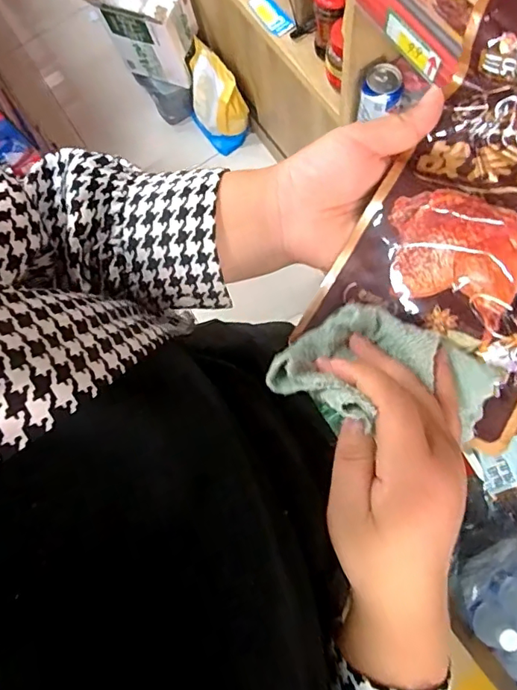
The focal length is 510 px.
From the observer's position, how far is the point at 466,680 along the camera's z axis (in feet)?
2.773

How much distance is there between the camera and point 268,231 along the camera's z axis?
0.296 m

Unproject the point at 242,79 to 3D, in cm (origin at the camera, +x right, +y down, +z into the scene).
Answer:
(-4.5, -75.9, 136.1)

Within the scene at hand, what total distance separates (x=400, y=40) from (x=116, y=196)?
16.53 inches

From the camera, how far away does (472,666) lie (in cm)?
84.3

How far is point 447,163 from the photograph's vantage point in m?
0.289

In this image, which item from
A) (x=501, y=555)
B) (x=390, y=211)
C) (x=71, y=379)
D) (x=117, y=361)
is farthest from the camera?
(x=501, y=555)

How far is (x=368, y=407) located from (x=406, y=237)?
0.354 feet

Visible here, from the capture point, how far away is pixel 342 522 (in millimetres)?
274

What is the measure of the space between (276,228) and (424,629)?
231mm

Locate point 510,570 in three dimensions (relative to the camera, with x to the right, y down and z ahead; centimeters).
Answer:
(44.6, 38.7, 92.6)

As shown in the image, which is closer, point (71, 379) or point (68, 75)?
point (71, 379)

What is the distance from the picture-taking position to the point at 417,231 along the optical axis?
0.963 feet

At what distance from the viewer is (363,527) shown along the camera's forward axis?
10.59 inches

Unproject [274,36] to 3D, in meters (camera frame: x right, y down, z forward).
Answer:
(0.032, -0.591, 0.902)

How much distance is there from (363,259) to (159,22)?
120.7 cm

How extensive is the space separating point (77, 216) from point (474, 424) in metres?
0.280

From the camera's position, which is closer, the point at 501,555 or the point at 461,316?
the point at 461,316

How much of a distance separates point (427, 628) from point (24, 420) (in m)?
0.231

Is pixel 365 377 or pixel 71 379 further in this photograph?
pixel 365 377

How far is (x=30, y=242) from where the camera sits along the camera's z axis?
0.906 feet

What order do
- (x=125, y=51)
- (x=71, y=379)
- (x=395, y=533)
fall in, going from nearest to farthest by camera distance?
(x=71, y=379) < (x=395, y=533) < (x=125, y=51)

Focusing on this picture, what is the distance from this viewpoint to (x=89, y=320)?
0.244 meters
